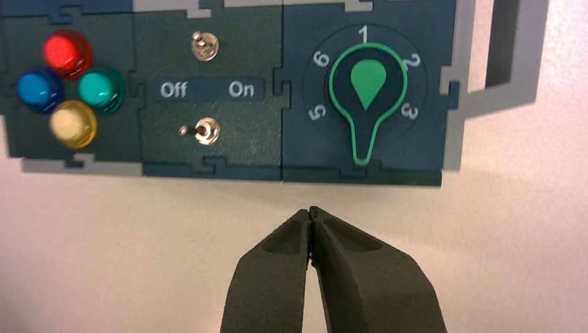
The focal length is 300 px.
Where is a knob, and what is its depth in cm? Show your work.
Pixel: (367, 93)
Edges: (328, 80), (390, 115)
Size in the image = √((390 − 328)² + (115 − 80)²) = 71 px
True size ≈ 3.8 cm
Distance from the camera = focal length × true size ÷ size in the image = 300 × 3.8 ÷ 71 = 16.1 cm
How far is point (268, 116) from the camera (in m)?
0.185
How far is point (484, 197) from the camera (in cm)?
25.7
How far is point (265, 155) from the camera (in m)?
0.189
